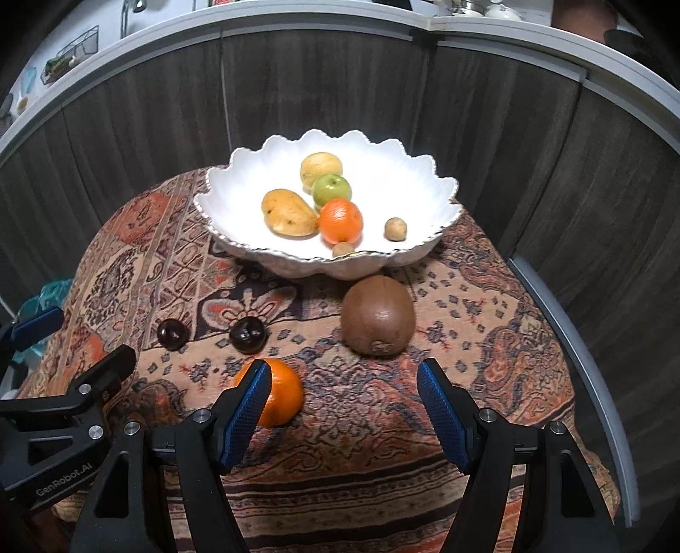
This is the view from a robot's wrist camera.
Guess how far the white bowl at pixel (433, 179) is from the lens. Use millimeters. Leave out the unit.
290
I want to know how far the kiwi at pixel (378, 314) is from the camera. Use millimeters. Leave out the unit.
173
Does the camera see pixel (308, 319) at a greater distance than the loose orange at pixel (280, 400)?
yes
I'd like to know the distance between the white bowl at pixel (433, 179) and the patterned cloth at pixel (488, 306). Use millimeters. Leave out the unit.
168
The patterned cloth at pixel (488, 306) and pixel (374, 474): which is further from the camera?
patterned cloth at pixel (488, 306)
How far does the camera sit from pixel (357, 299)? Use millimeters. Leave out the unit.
184
